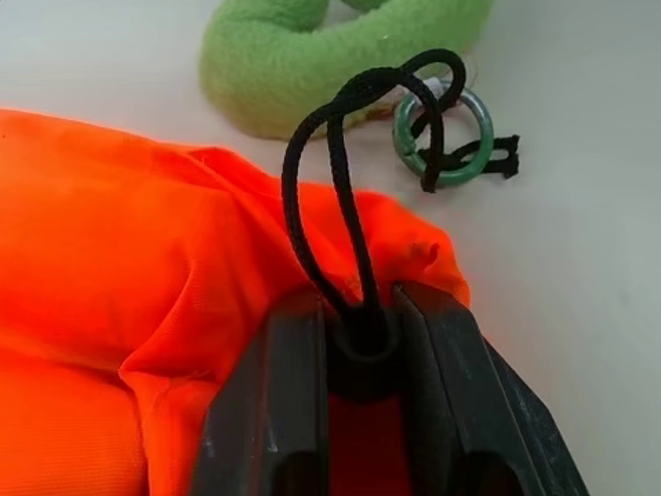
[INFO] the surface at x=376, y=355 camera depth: 8 centimetres
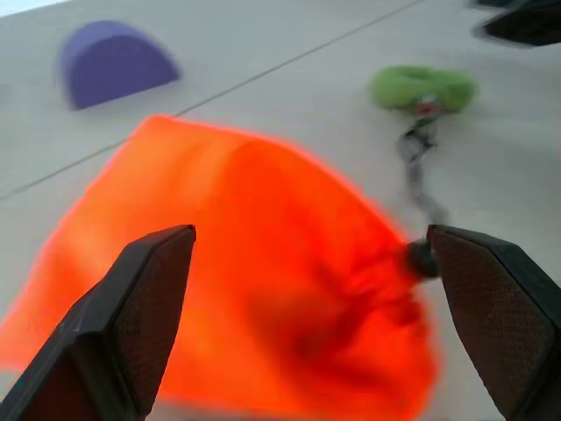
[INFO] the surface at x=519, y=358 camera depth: 7 centimetres
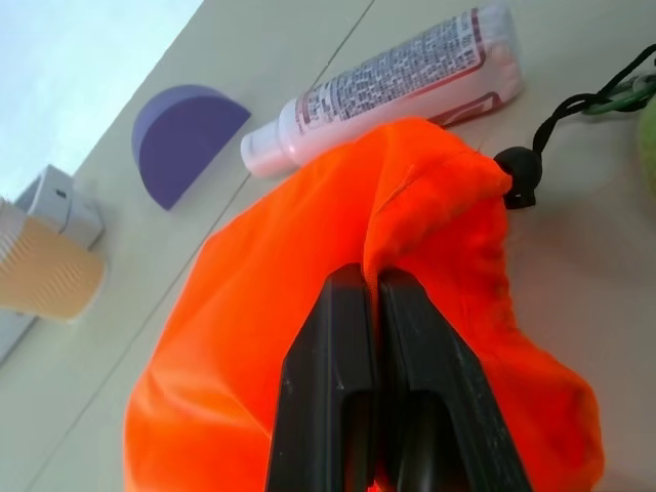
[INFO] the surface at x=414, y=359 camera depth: 6 centimetres
